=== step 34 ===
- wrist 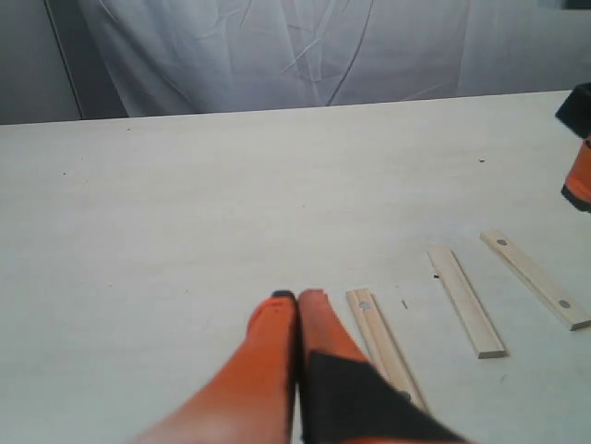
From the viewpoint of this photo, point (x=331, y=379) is 76 mm away.
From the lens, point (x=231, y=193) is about 483 mm away.
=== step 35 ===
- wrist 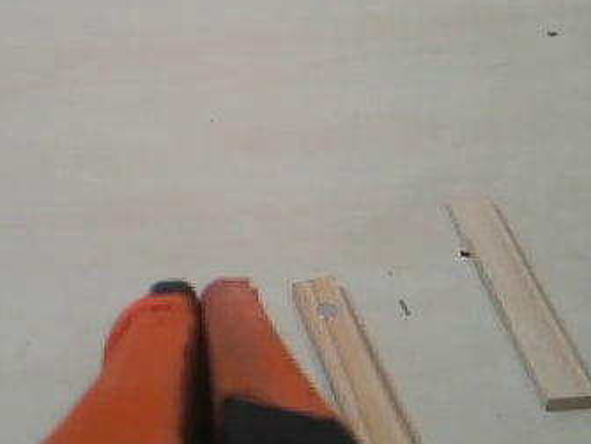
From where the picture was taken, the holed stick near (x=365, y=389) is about 330 mm away.
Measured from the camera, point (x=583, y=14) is 559 mm away.
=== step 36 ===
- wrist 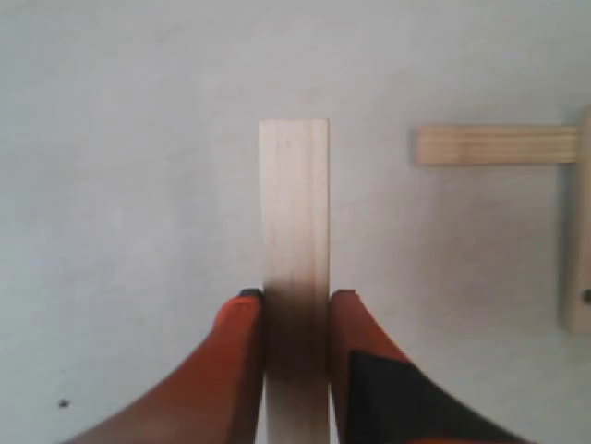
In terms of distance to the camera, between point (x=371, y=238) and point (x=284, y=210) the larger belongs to point (x=371, y=238).
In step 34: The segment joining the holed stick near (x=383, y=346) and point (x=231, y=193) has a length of 237 mm.
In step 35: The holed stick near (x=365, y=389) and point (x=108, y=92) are 230 mm apart.
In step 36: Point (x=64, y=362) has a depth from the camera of 192 mm.
